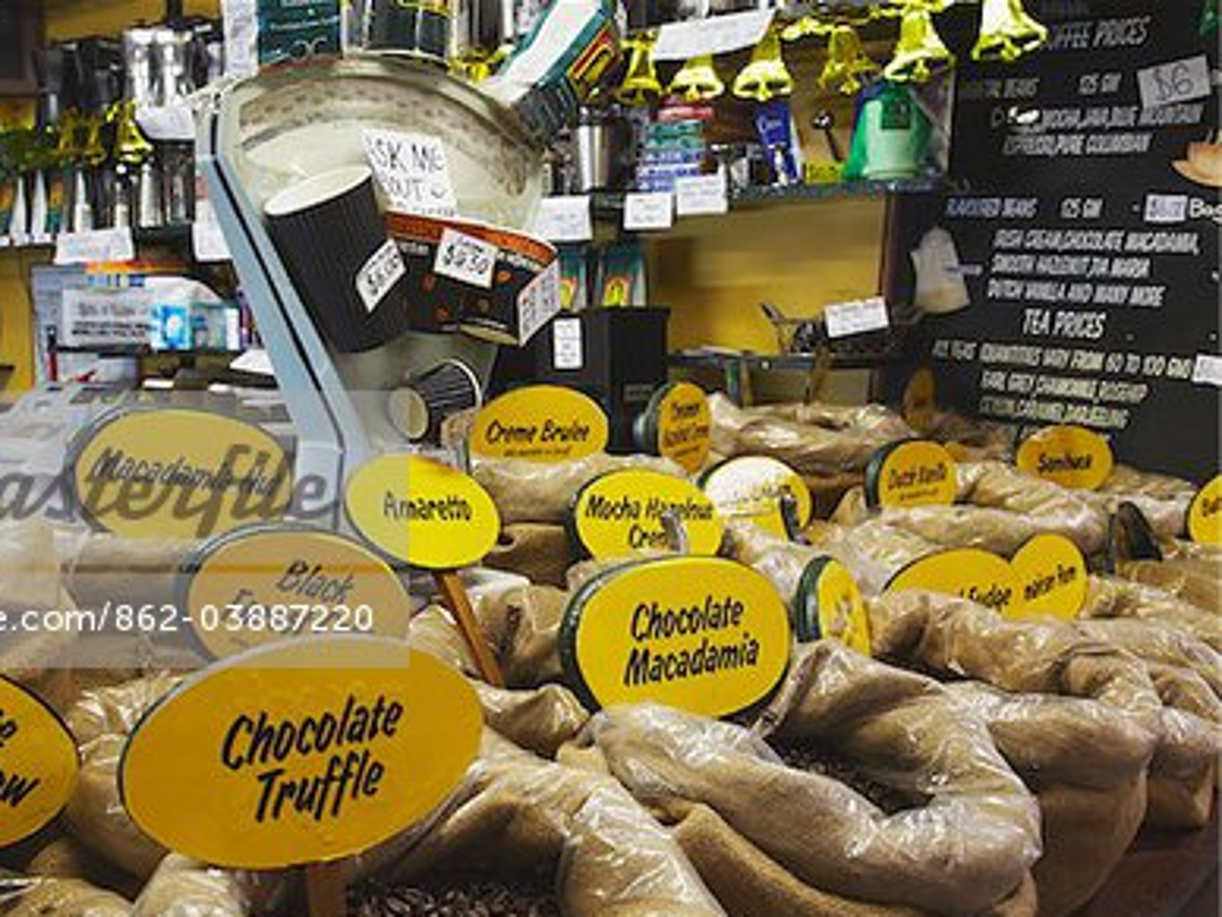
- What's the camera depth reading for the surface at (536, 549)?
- 2.33 m
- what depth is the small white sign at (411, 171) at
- 2.15 m
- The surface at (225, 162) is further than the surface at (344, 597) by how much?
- 0.27 m
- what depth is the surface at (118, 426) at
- 1.94 m
